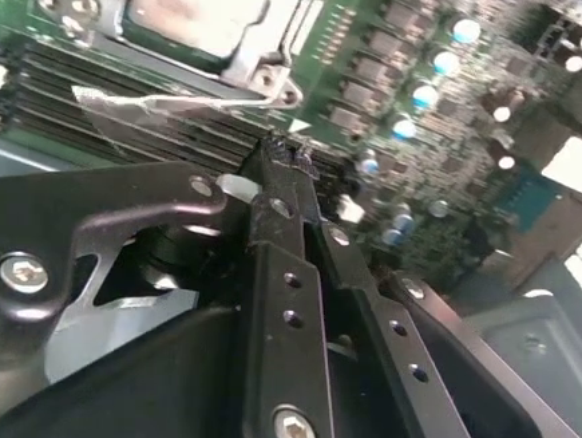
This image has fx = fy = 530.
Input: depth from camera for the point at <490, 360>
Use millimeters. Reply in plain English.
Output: In camera coordinates, the point at <490, 360> has a depth of 106 millimeters.
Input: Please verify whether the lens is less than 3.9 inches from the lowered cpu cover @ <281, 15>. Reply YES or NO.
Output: NO
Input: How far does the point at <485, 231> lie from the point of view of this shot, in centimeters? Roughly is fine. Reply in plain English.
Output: The point at <485, 231> has a depth from the camera of 23 centimeters.
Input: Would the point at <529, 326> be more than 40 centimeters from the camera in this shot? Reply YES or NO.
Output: NO
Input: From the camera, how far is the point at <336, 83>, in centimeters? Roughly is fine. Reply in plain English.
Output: The point at <336, 83> sits 20 centimeters from the camera.
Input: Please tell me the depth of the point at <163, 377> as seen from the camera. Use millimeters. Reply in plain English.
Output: In this image, the depth of the point at <163, 377> is roughly 70 millimeters.
